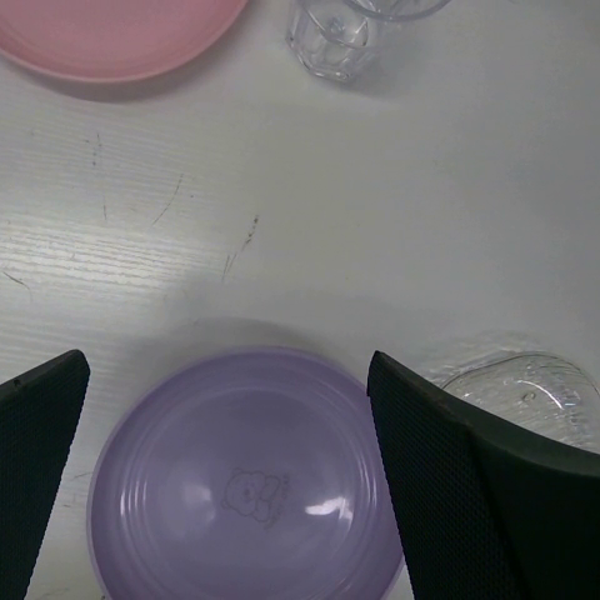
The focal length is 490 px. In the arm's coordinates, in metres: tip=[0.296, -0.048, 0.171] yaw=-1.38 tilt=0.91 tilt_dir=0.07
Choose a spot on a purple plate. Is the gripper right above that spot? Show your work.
Purple plate: at (238, 488)
Where the gripper would land: (198, 334)
Offset right in the image ≈ 0.025 m
Offset up in the image ≈ -0.096 m
Image right, in the arm's axes = (cos(yaw), sin(yaw)) = (cos(-1.38), sin(-1.38)) = (0.190, -0.982)
Image up, in the arm's axes = (-sin(yaw), cos(yaw)) = (0.982, 0.190)
Move = offset right × image right + offset up × image up = 0.025 × (0.190, -0.982) + (-0.096) × (0.982, 0.190) = (-0.090, -0.043) m
Goal = tip + move = (0.296, -0.048) + (-0.090, -0.043) = (0.206, -0.091) m
Length of the move = √((-0.090)² + (-0.043)²) = 0.100 m
Lined up (within 0.02 m)? 0.100 ≥ 0.02, so no
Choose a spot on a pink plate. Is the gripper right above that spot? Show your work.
Pink plate: at (76, 40)
Where the gripper would land: (198, 334)
Offset right in the image ≈ -0.074 m
Offset up in the image ≈ 0.177 m
Image right, in the arm's axes = (cos(yaw), sin(yaw)) = (cos(-1.38), sin(-1.38)) = (0.190, -0.982)
Image up, in the arm's axes = (-sin(yaw), cos(yaw)) = (0.982, 0.190)
Move = offset right × image right + offset up × image up = -0.074 × (0.190, -0.982) + 0.177 × (0.982, 0.190) = (0.160, 0.106) m
Goal = tip + move = (0.296, -0.048) + (0.160, 0.106) = (0.456, 0.058) m
Length of the move = √(0.160² + 0.106²) = 0.192 m
Lined up (within 0.02 m)? 0.192 ≥ 0.02, so no
